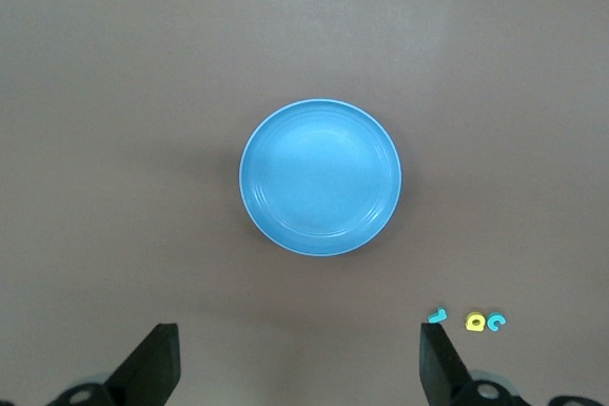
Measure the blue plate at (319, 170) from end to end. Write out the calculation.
Real size: about 19.7 cm
Opposite edges: (239, 177), (400, 177)
Size in pixels = 400 - 239 = 161 px
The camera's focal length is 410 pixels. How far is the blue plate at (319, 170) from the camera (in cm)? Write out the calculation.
Distance from the camera = focal length * real size / size in pixels = 410 * 19.7 / 161 = 50.2 cm
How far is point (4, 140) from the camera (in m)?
0.514
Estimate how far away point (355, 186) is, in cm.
52.0
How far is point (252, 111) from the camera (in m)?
0.506
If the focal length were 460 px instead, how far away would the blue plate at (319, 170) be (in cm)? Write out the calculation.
Distance from the camera = focal length * real size / size in pixels = 460 * 19.7 / 161 = 56.3 cm
